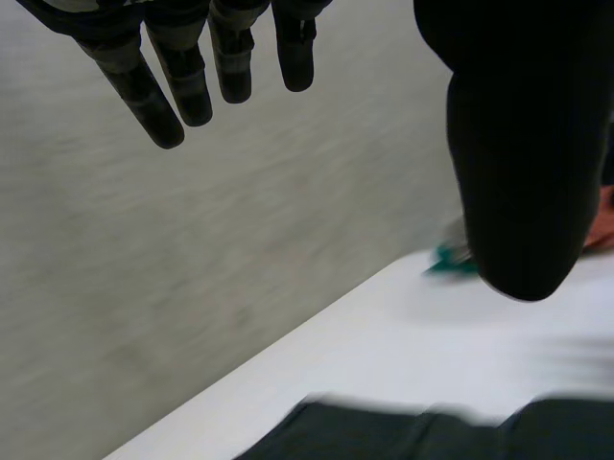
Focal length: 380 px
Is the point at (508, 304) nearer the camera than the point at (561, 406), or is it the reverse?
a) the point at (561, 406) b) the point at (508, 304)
a

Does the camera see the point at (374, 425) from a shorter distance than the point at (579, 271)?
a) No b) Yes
b

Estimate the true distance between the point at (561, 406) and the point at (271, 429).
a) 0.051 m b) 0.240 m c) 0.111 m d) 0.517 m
b

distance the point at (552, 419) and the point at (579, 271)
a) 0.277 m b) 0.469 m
a

